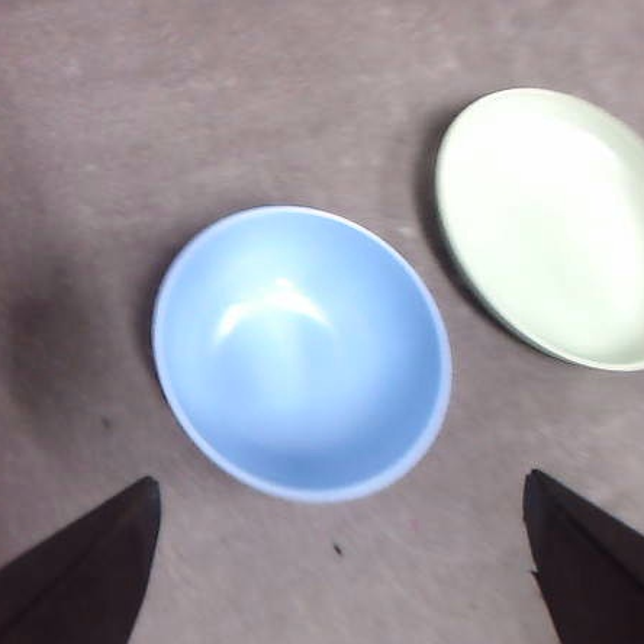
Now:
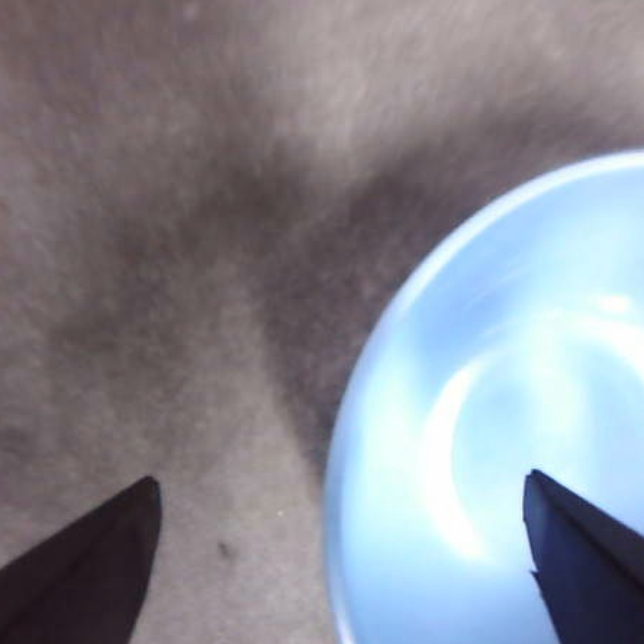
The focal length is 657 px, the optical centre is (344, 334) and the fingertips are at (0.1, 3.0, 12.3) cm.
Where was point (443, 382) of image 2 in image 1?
[211, 325]
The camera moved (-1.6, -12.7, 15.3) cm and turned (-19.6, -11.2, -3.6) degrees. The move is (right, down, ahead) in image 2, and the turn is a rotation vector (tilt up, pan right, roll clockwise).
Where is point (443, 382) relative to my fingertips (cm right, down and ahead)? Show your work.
Match in image 1: (211, 325)
Lens distortion: small
Corrected for the turn = (211, 325) rotated by (19.6, 11.2, 3.6) degrees = (346, 87)
Disparity in y = 87 − 382 = -295 px
Pixels from centre = 87 − 334 = -247 px
Depth = (focal length × move down − pixels from centre × move ahead) ÷ disparity = (657 × (-12.7) − (-247) × 15.3) ÷ (-295) = (-8343.9 − (-3779.1)) ÷ (-295) = -4564.8 ÷ (-295) = 15.5 cm
Right of the camera = (x − centre x) × depth ÷ focal length = (443 − 344) × 15.5 ÷ 657 = 2.3 cm
Down from the camera = (y − centre y) × depth ÷ focal length = (382 − 334) × 15.5 ÷ 657 = 1.1 cm
Offset = (right, down, depth) − fingertips = (2.3, 1.1, 15.5) − (0.1, 3.0, 12.3) = (2.2, -1.9, 3.2) cm
If I closed now, would that point be between the fingertips? no
